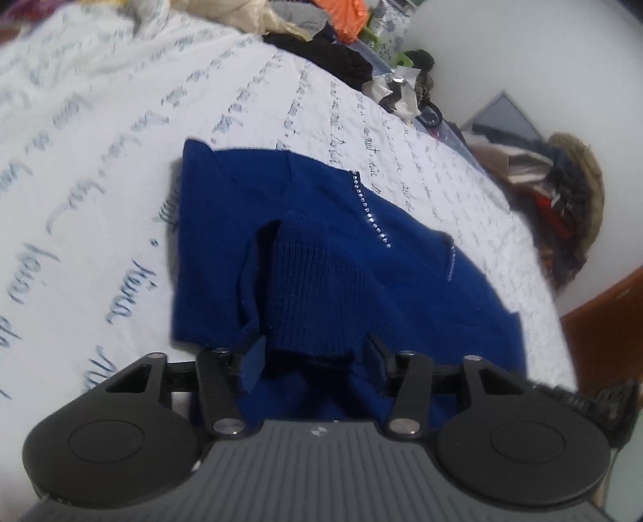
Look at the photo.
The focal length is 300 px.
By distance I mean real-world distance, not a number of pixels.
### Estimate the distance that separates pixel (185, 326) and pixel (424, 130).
930 millimeters

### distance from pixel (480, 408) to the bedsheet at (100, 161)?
259 millimeters

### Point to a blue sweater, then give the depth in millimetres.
(322, 249), 179 millimeters

